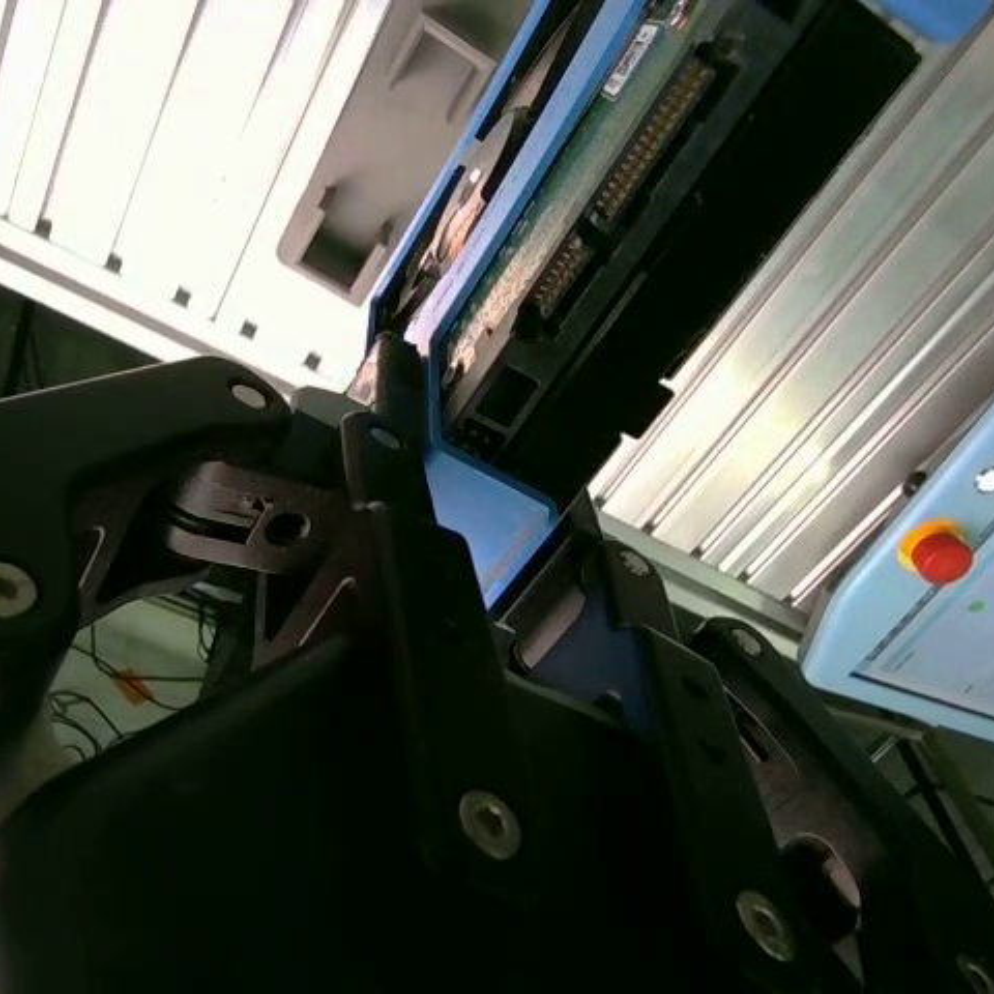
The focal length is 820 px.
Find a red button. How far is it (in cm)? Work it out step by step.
Location: (939, 558)
Edge pixels: (923, 538), (961, 577)
Size in the image = √((961 - 923)² + (577 - 538)²) = 54 px
Real size ≈ 2.9 cm
Depth = focal length · real size / size in the image = 820 · 2.9 / 54 = 44.0 cm
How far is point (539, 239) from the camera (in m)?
0.132
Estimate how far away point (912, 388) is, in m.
0.468
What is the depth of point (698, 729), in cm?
9.3
